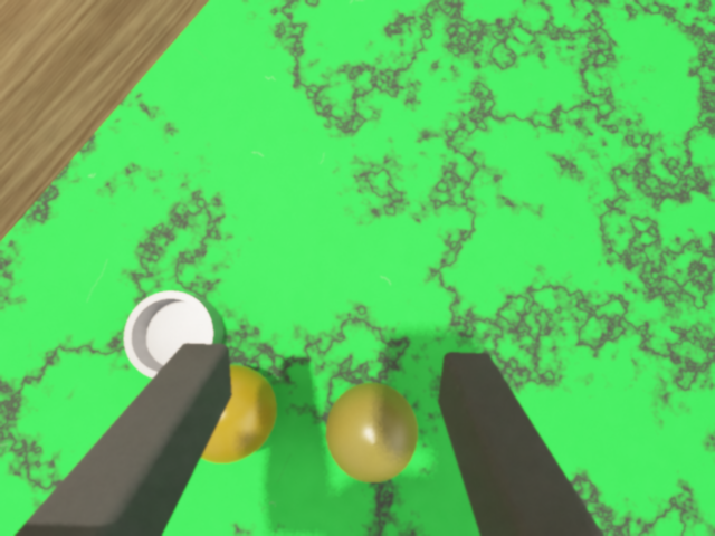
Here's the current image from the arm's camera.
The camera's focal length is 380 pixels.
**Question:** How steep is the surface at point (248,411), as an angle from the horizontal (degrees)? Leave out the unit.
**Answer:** 40

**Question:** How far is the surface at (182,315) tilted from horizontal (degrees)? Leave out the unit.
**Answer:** 0

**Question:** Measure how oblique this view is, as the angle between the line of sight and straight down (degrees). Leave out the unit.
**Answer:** 7

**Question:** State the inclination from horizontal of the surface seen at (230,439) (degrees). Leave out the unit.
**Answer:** 25

